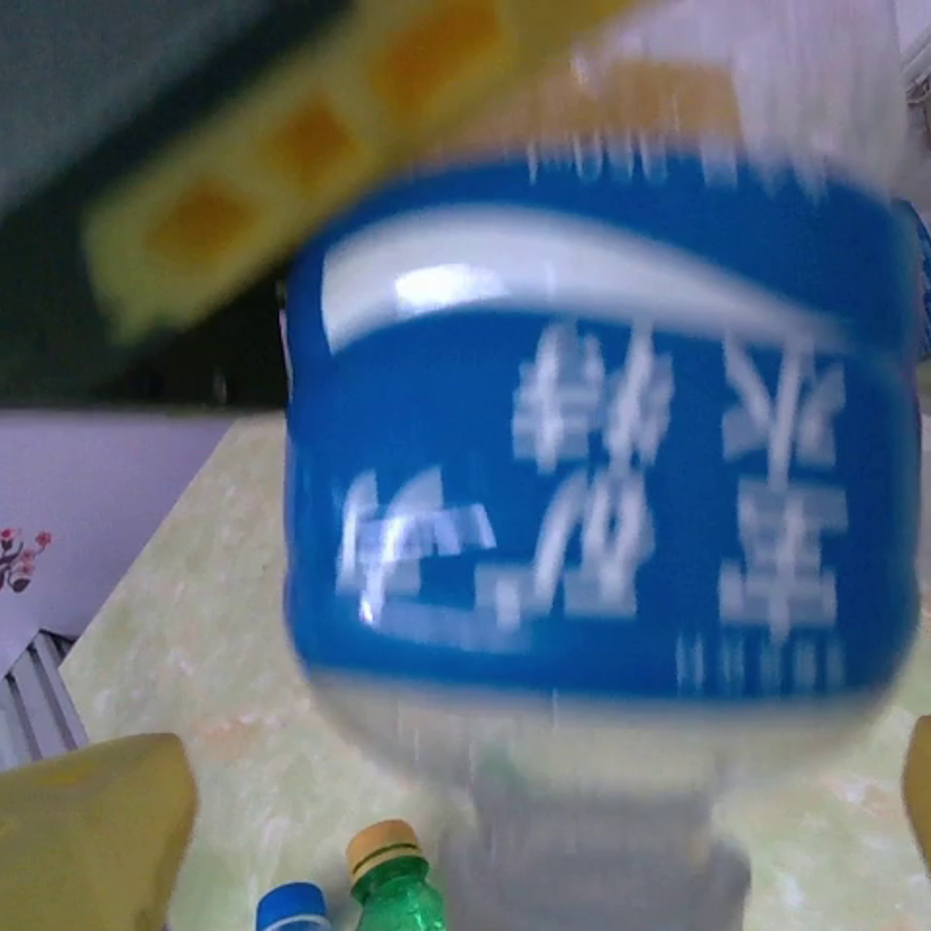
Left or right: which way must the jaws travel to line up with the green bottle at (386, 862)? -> My answer: left.
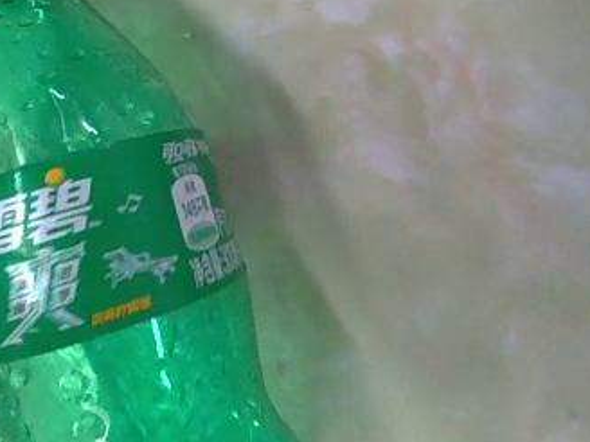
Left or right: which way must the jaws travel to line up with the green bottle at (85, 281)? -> My answer: left.
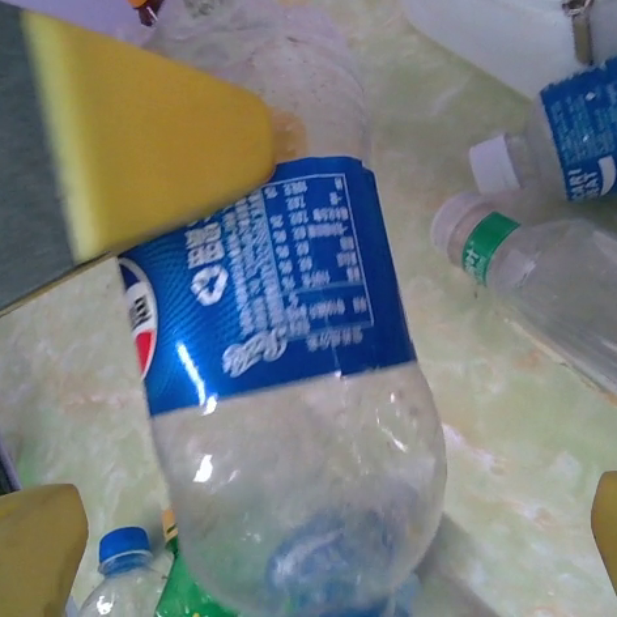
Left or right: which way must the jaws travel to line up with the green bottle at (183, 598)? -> My answer: left.
